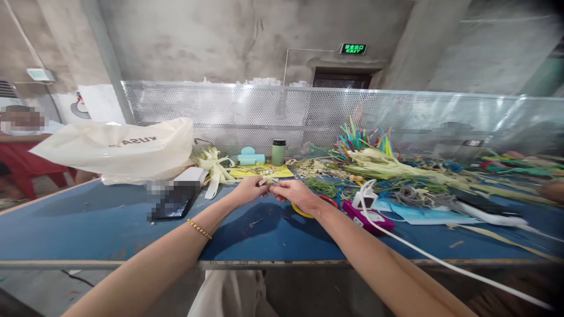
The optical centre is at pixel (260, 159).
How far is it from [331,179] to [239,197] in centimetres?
45.2

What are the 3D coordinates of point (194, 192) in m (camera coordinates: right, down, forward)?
(-0.209, 0.137, 0.432)

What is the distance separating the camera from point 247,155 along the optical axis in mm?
747

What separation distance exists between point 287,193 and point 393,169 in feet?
1.737

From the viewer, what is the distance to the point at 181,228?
0.229 m

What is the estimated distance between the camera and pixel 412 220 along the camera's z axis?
13.27 inches

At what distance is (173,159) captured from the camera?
481 mm

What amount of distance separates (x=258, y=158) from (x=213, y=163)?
26.4 centimetres

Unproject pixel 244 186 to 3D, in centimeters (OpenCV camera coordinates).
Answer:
(-3.7, 8.1, 30.9)

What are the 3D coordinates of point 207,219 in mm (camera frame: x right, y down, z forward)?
(-95, 143, 245)

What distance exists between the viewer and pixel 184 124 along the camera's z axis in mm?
462

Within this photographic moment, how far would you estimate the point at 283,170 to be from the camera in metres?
0.669

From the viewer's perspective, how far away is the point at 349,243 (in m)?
0.234

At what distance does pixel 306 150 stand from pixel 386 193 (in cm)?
62.9

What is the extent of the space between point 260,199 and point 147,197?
1.061 ft

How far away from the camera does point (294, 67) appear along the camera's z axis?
195.8 centimetres

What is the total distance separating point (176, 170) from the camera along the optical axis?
0.522 metres
